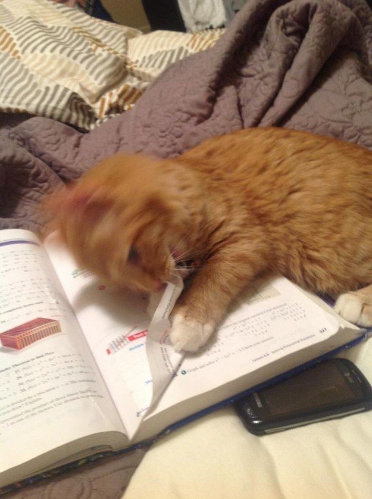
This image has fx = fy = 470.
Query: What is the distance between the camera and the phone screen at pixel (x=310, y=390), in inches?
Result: 13.9 in.
